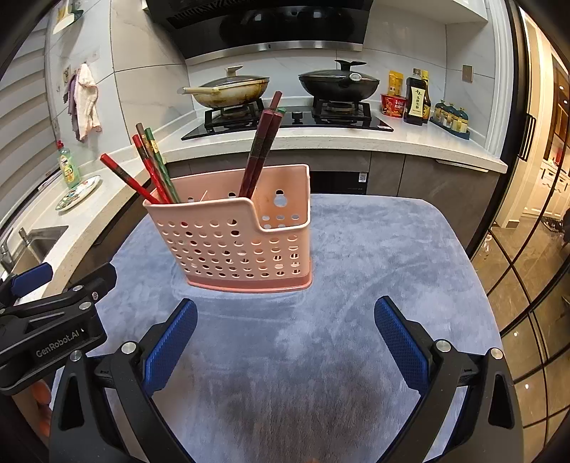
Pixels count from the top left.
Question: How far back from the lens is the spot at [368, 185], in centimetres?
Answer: 68.5

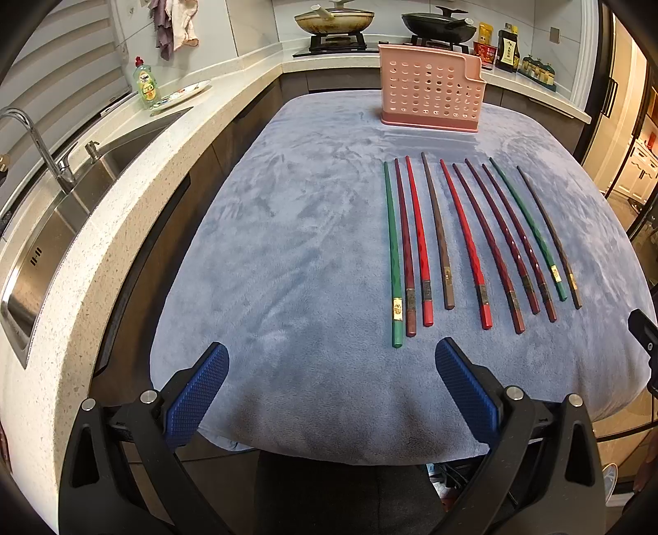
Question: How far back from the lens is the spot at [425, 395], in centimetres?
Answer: 15.5

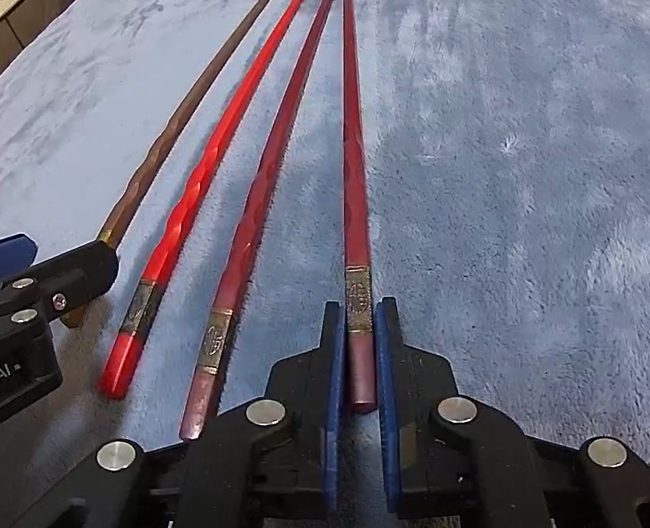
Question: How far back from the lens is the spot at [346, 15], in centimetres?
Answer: 21.5

